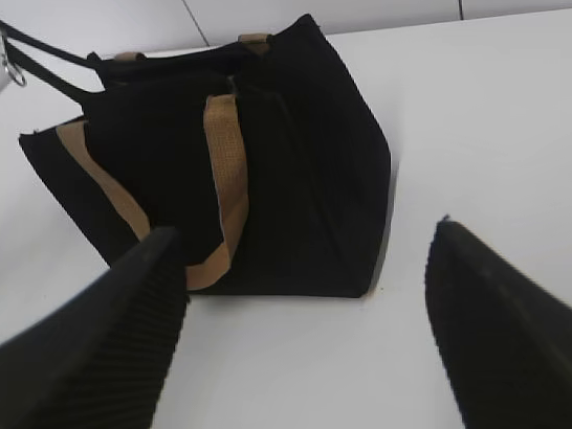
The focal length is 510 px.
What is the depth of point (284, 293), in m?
0.442
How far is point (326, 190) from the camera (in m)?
0.376
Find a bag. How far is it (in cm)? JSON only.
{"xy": [247, 145], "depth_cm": 35.8}
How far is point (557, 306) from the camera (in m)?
0.085
